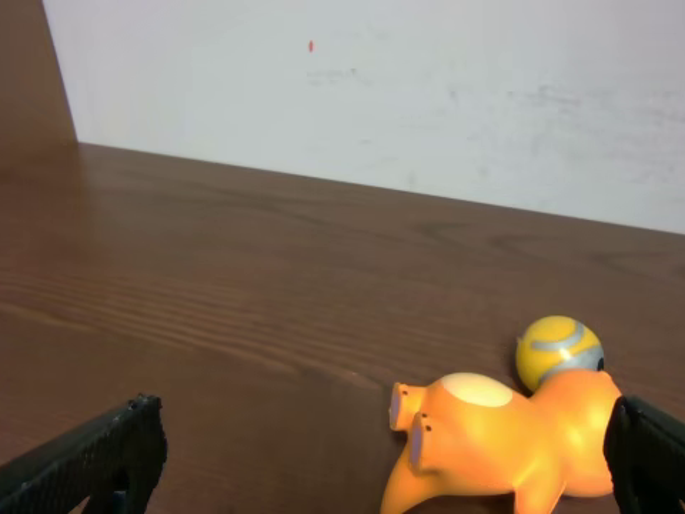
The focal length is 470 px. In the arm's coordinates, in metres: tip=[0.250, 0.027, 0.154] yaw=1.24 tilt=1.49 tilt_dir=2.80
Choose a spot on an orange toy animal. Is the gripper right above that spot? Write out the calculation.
Orange toy animal: pixel (497, 443)
Going straight down, the gripper lands: below the image
Error right in the image ≈ 0.068 m
Error up in the image ≈ 0.078 m
Image right, in the arm's axes = (cos(yaw), sin(yaw)) = (cos(1.24), sin(1.24)) = (0.325, 0.946)
Image up, in the arm's axes = (-sin(yaw), cos(yaw)) = (-0.946, 0.325)
Move = error right · image right + error up · image up = 0.068 · (0.325, 0.946) + 0.078 · (-0.946, 0.325) = (-0.052, 0.090) m
New position = tip + move = (0.250, 0.027) + (-0.052, 0.090) = (0.198, 0.117) m
Distance to move = √((-0.052)² + 0.090²) = 0.104 m
Lined up (within 0.02 m)? 0.104 ≥ 0.02, so no
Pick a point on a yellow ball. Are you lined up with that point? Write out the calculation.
Yellow ball: pixel (557, 343)
Going straight down, the gripper lands: below the image
Error right in the image ≈ 0.128 m
Error up in the image ≈ 0.166 m
Image right, in the arm's axes = (cos(yaw), sin(yaw)) = (cos(1.24), sin(1.24)) = (0.325, 0.946)
Image up, in the arm's axes = (-sin(yaw), cos(yaw)) = (-0.946, 0.325)
Move = error right · image right + error up · image up = 0.128 · (0.325, 0.946) + 0.166 · (-0.946, 0.325) = (-0.115, 0.175) m
New position = tip + move = (0.250, 0.027) + (-0.115, 0.175) = (0.135, 0.202) m
Distance to move = √((-0.115)² + 0.175²) = 0.209 m
Lined up (within 0.02 m)? 0.209 ≥ 0.02, so no
